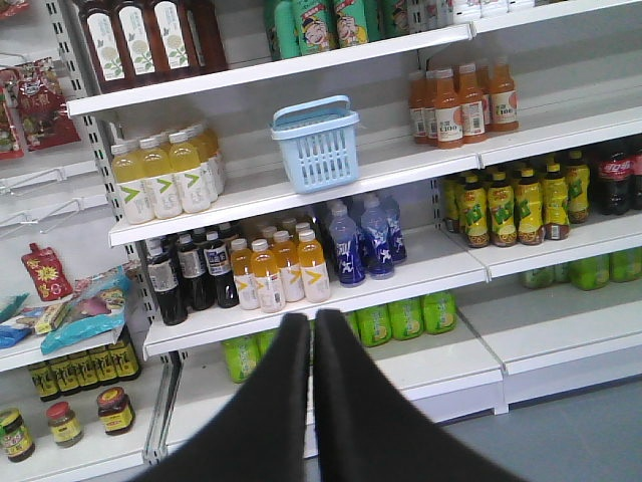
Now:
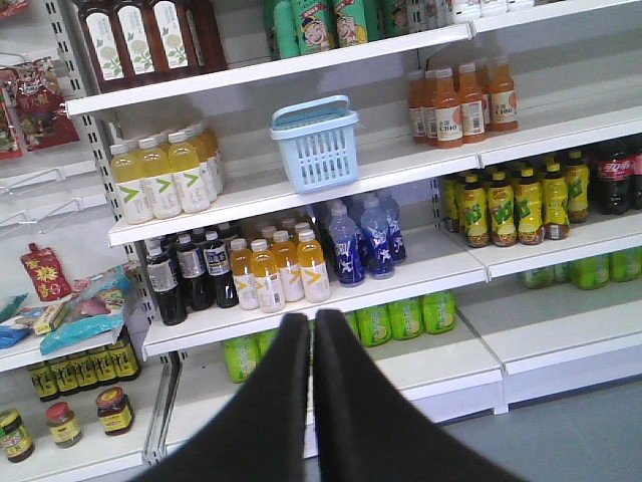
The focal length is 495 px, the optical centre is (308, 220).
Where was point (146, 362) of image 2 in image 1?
[147, 361]
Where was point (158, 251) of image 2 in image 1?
[159, 251]
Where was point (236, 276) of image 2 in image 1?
[236, 276]
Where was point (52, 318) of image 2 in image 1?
[53, 318]
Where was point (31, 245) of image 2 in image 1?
[32, 245]
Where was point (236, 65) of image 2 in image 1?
[237, 65]
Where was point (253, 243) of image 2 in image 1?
[253, 243]
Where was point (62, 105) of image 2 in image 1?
[63, 106]
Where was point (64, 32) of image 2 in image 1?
[65, 32]
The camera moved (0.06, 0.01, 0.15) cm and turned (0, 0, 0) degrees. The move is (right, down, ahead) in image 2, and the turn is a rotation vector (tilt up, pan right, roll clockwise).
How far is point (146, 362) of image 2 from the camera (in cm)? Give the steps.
Match in image 1: (147, 361)
Lens distortion: small
With the camera's turn undone = (147, 361) rotated by (0, 0, 0) degrees = (147, 361)
Shift in x = 147 - 146 = 1 px, too small to triangulate
Depth ~ 162.4 cm
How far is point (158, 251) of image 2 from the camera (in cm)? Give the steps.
Match in image 1: (159, 251)
Lens distortion: small
With the camera's turn undone = (159, 251) rotated by (0, 0, 0) degrees = (159, 251)
Shift in x = 159 - 158 = 1 px, too small to triangulate
Depth ~ 127.5 cm
